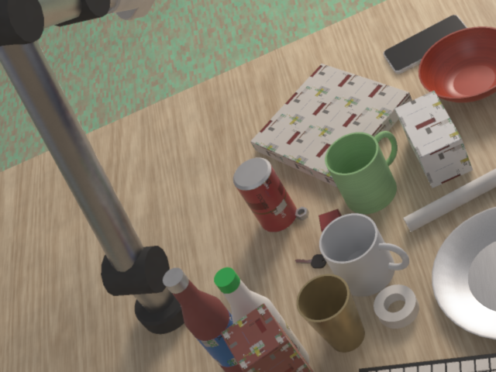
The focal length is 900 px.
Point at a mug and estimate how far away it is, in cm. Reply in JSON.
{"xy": [367, 181], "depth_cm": 137.5}
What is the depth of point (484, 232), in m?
1.304
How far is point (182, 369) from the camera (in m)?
1.384
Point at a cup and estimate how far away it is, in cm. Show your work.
Location: (326, 304)
Edge pixels: (307, 282), (363, 339)
Size in the image = sqrt((363 - 307)^2 + (339 - 282)^2) = 80 px
True size ≈ 11.7 cm
Depth = focal length * true size / size in the image = 900 * 11.7 / 80 = 131.6 cm
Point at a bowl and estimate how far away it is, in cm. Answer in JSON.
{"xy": [461, 65], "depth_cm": 154.7}
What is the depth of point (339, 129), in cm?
154.1
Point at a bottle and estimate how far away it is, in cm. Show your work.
Location: (203, 317)
Edge pixels: (191, 333), (223, 305)
Size in the image = sqrt((223 - 191)^2 + (333 - 305)^2) = 43 px
True size ≈ 5.8 cm
Depth = focal length * true size / size in the image = 900 * 5.8 / 43 = 121.4 cm
